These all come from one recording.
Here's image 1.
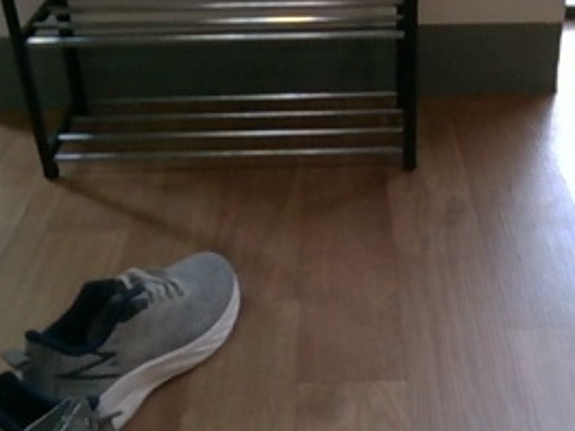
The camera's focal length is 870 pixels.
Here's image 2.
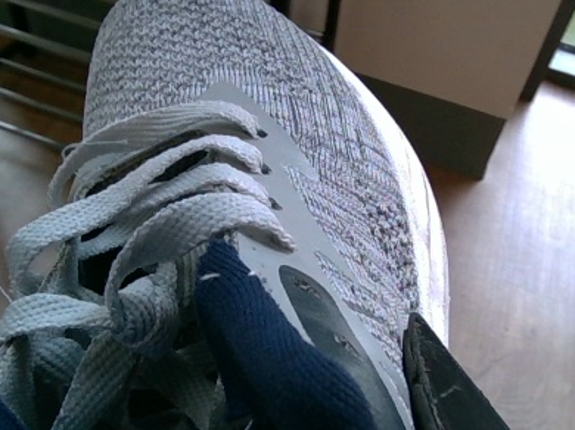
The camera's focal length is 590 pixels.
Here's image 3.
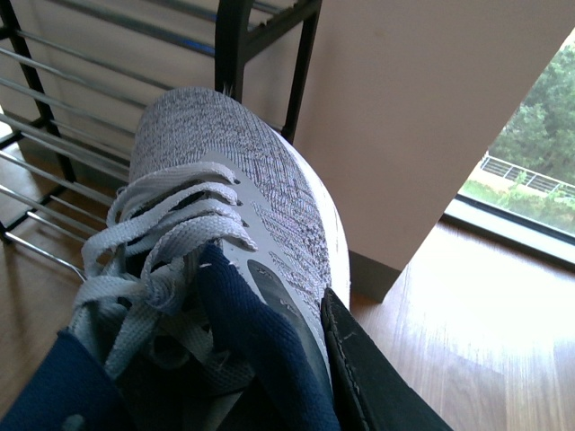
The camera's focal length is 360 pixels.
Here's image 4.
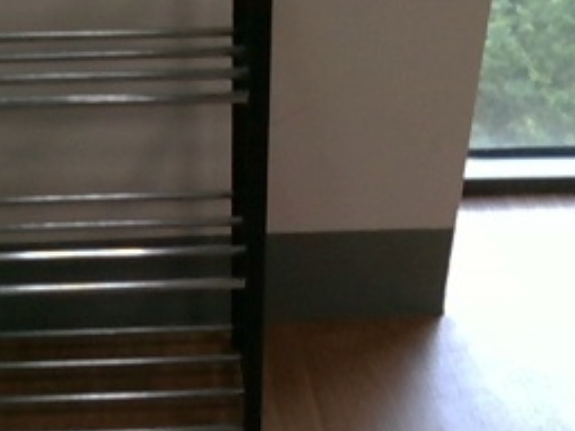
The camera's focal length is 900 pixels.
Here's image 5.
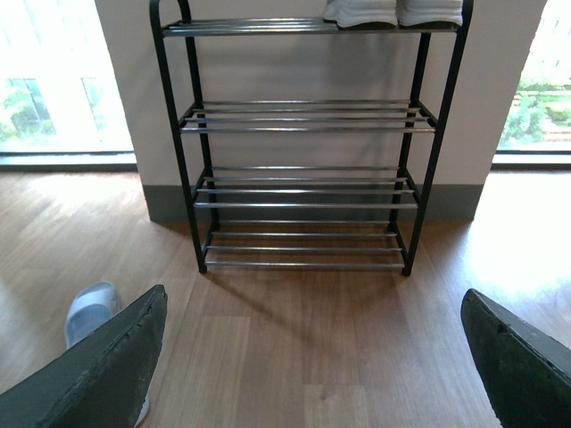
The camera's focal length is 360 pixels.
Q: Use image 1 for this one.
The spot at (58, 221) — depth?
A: 1.066 m or so.
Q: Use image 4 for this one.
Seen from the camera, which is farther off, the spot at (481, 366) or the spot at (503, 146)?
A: Looks like the spot at (503, 146).
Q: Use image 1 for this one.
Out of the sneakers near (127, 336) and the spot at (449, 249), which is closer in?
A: the sneakers near (127, 336)
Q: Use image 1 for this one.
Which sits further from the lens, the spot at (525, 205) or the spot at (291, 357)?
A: The spot at (525, 205) is more distant.
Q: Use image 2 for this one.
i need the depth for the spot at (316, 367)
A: Its depth is about 0.069 m.
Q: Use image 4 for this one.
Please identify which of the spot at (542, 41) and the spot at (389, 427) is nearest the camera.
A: It's the spot at (389, 427).
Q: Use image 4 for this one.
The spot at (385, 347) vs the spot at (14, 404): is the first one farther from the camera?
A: yes
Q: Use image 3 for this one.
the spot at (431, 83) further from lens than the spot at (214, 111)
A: yes
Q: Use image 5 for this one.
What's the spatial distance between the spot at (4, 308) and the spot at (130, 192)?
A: Around 0.534 m, point to point.
